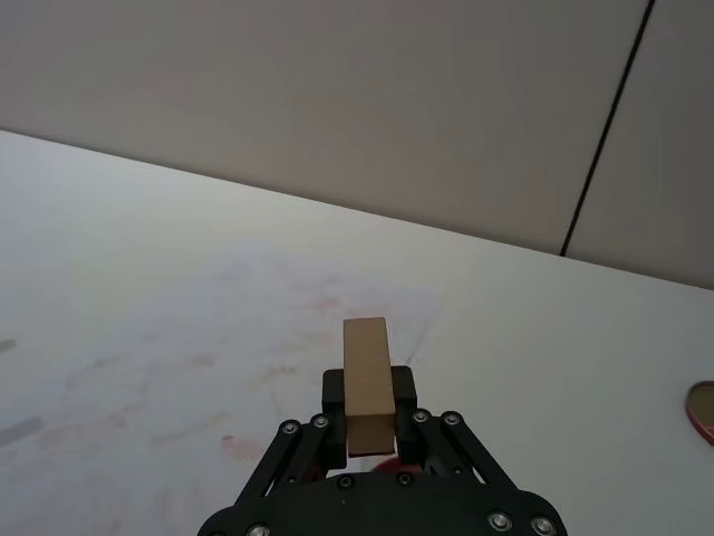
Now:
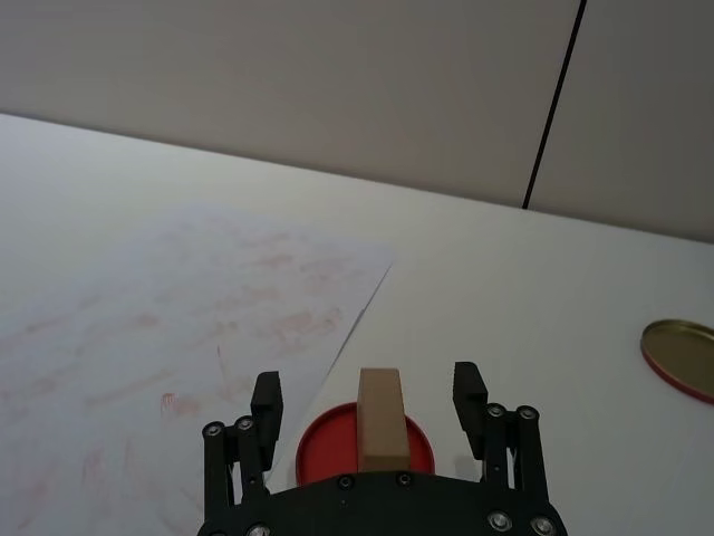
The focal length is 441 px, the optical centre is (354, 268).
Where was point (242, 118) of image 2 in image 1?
[291, 162]
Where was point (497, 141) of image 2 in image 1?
[538, 191]
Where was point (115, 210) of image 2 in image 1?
[173, 249]
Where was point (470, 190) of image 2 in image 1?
[510, 236]
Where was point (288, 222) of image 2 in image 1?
[335, 266]
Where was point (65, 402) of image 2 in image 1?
[136, 440]
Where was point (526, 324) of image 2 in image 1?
[568, 378]
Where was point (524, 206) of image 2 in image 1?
[564, 252]
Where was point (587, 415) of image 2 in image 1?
[633, 477]
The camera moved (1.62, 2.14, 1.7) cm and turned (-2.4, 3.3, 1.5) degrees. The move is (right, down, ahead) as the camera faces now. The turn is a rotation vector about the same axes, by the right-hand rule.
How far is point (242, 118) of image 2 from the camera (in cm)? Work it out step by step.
Match in image 1: (291, 162)
Lens distortion: small
Corrected for the turn = (291, 162) rotated by (2.4, -3.3, -1.5) degrees = (261, 143)
Disparity in y = 143 − 118 = 25 px
Pixels from centre = 143 − 268 = -125 px
Depth = (focal length × move down − pixels from centre × move ahead) / disparity = (441 × 2.14 − (-125) × 1.7) / 25 = (943.74 − (-212.5)) / 25 = 1156.24 / 25 = 46.2 cm
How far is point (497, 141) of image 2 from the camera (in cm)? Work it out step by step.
Match in image 1: (538, 191)
Lens distortion: small
Corrected for the turn = (538, 191) rotated by (2.4, -3.3, -1.5) degrees = (508, 169)
Disparity in y = 169 − 141 = 28 px
Pixels from centre = 169 − 268 = -99 px
Depth = (focal length × move down − pixels from centre × move ahead) / disparity = (441 × 2.14 − (-99) × 1.7) / 28 = (943.74 − (-168.3)) / 28 = 1112.04 / 28 = 39.7 cm
